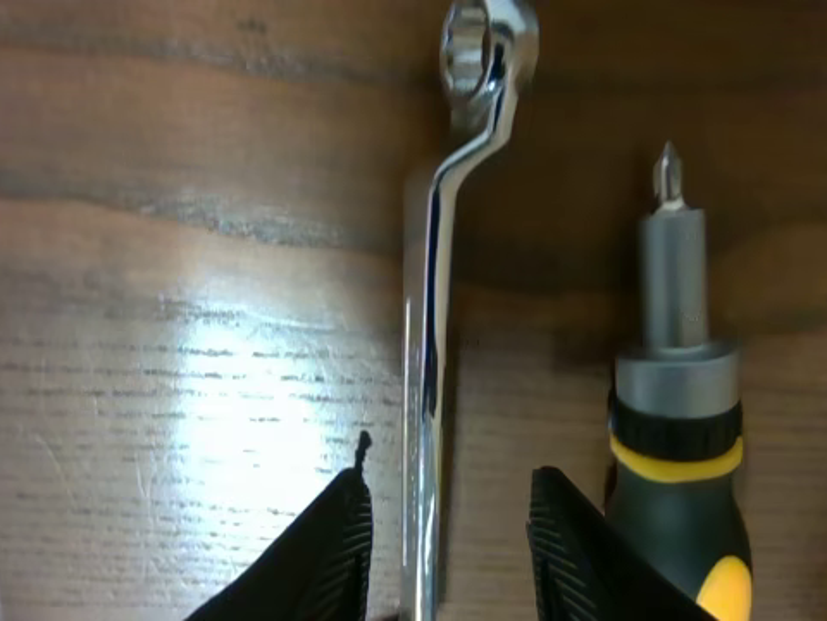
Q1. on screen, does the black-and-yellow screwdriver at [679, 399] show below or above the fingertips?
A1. Above.

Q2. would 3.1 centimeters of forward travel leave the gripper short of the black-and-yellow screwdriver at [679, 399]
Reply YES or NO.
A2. NO.

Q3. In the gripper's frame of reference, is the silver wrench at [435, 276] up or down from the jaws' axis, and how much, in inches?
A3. 1.2 inches up.

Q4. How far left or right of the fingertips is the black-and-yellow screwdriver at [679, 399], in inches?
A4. 1.6 inches to the right.

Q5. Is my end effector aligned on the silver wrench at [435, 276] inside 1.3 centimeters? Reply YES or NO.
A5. NO.

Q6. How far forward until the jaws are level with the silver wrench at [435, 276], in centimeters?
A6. 3.3 centimeters.

